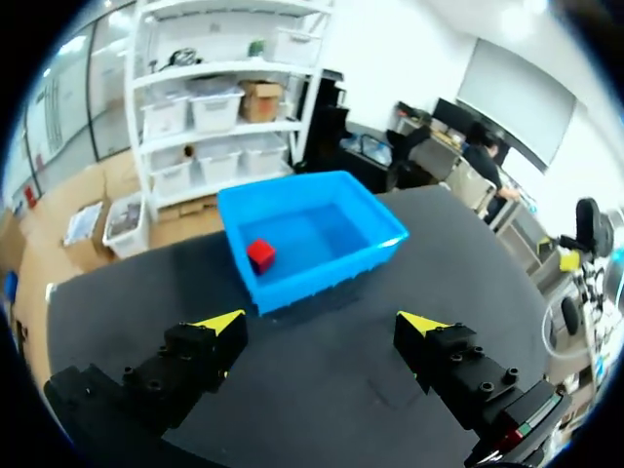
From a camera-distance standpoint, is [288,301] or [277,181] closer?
[288,301]

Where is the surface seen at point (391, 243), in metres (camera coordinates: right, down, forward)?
(0.093, 0.006, 0.260)

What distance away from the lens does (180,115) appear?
0.799m

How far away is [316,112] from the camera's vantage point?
131.0 cm

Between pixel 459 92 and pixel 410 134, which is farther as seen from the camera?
pixel 459 92

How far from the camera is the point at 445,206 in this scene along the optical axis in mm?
543

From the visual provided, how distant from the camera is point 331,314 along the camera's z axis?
0.248m

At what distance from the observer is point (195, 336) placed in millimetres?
64

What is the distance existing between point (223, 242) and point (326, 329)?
193 millimetres

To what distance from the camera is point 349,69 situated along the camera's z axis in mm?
1491

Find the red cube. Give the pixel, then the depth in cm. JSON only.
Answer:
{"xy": [260, 255], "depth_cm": 24.6}

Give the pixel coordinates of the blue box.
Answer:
(323,278)

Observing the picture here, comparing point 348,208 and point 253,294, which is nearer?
point 253,294

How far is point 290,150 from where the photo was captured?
1564mm

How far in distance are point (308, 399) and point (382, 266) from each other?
22.8cm

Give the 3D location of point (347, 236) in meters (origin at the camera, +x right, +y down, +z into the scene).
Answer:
(0.045, -0.004, 0.347)

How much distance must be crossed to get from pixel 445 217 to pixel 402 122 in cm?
239.7

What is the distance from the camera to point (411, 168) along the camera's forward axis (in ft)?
7.371

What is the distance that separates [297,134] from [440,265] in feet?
4.718
